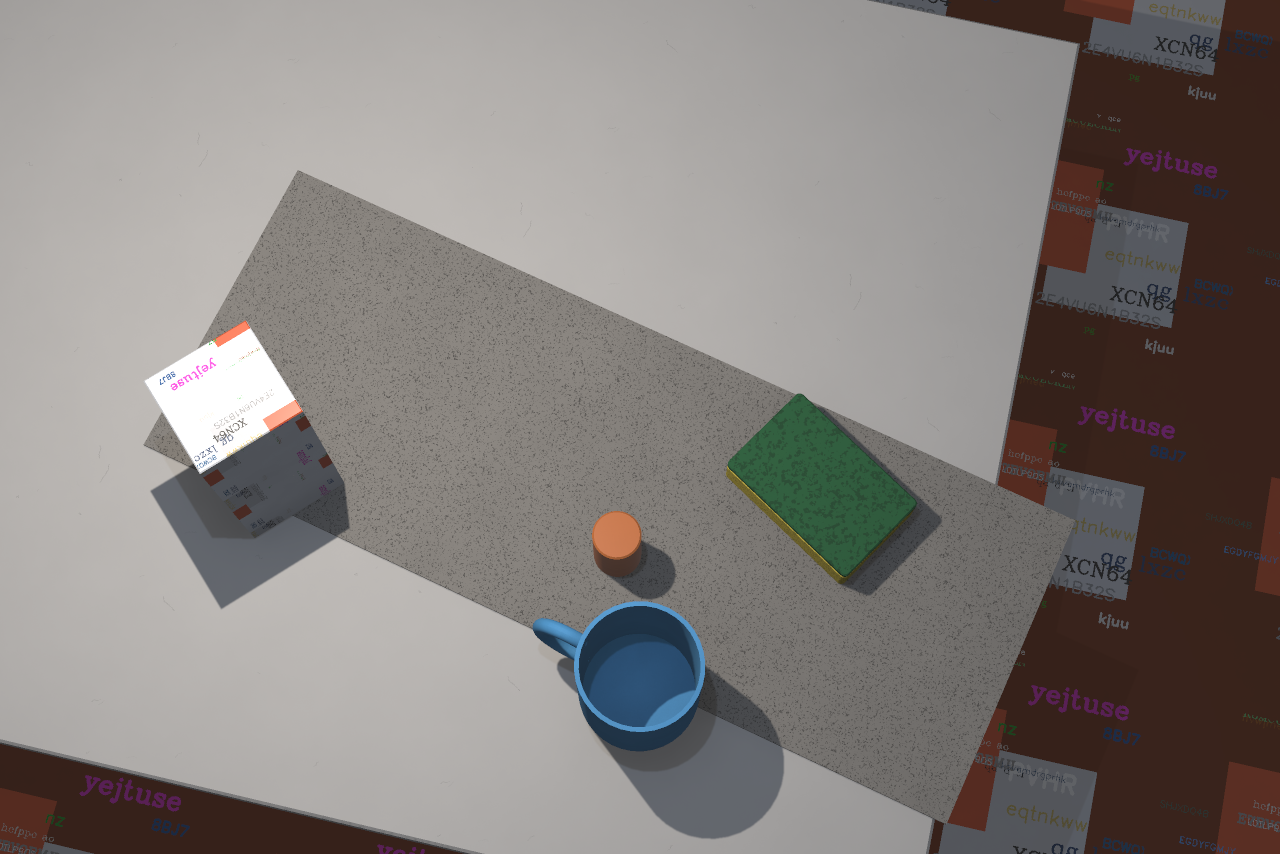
### What distance separates the mug seen at x=633, y=672 from the camera? Tell me briefly.
About 1.4 m from the camera.

### So how far away from us is the sponge seen at x=820, y=488 in this picture? Tell me briefly.
Estimated at 1.4 m.

### Please give distance of the cylinder seen at x=617, y=543 from the mug seen at x=633, y=672. Tell me briefly.
My estimate is 0.1 m.

### Determine whether the spot at x=1042, y=263 or the spot at x=165, y=498 is closer to the camera. Tell me briefly.
The spot at x=165, y=498 sits closer.

